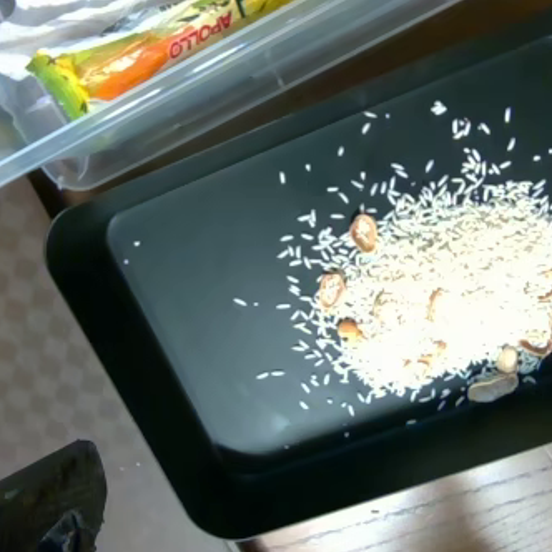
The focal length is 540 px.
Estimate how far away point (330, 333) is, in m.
0.29
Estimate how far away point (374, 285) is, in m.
0.28
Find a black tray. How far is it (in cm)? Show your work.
Location: (162, 248)
Edges: (329, 102), (468, 467)
Size in the image = sqrt((468 - 329)**2 + (467 - 102)**2) = 391 px
Real size ~ 19.5 cm
Depth = focal length * real size / size in the image = 540 * 19.5 / 391 = 26.9 cm
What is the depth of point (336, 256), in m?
0.28
